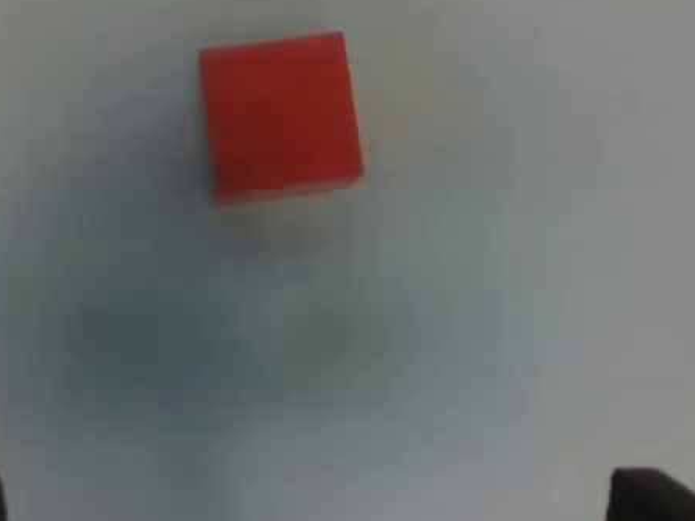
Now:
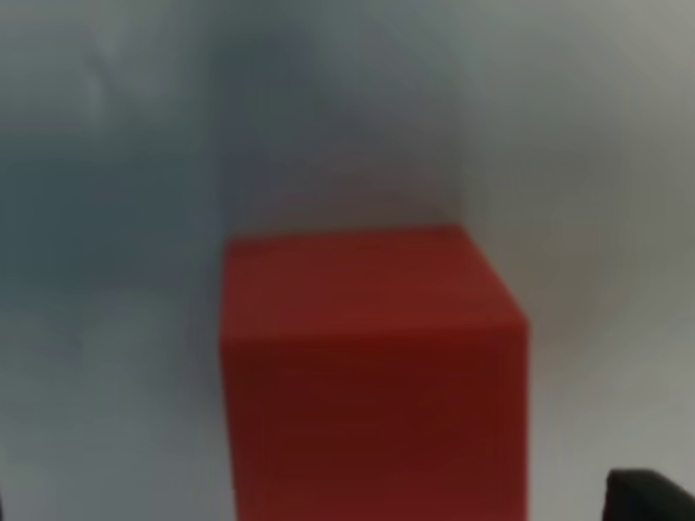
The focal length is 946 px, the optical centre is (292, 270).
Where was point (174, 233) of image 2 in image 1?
[193, 88]
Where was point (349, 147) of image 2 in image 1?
[280, 36]
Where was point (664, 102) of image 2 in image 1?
[434, 3]
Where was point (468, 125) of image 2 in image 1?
[339, 21]
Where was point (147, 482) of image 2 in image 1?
[185, 239]
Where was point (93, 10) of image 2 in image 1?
out of view
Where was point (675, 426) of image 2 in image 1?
[480, 180]
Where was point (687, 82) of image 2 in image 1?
out of view
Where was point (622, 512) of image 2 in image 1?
on the gripper
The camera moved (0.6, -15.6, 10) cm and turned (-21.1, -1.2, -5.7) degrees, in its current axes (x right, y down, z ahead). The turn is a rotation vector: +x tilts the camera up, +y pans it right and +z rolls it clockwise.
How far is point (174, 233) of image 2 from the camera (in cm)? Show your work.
Match in image 1: (193, 88)
Lens distortion: small
With the camera's turn undone = (193, 88) rotated by (21.1, 1.2, 5.7) degrees = (240, -330)
Shift in y = -330 - 233 = -563 px
Pixels from centre = -330 - 270 = -600 px
Depth = (focal length * move down - pixels from centre * move ahead) / shift = (946 * (-15.6) - (-600) * 10) / (-563) = (-14757.6 - (-6000)) / (-563) = -8757.6 / (-563) = 15.6 cm
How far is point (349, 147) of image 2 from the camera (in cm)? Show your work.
Match in image 1: (280, 36)
Lens distortion: small
With the camera's turn undone = (280, 36) rotated by (21.1, 1.2, 5.7) degrees = (347, -391)
Shift in y = -391 - 147 = -538 px
Pixels from centre = -391 - 270 = -661 px
Depth = (focal length * move down - pixels from centre * move ahead) / shift = (946 * (-15.6) - (-661) * 10) / (-538) = (-14757.6 - (-6610)) / (-538) = -8147.6 / (-538) = 15.1 cm
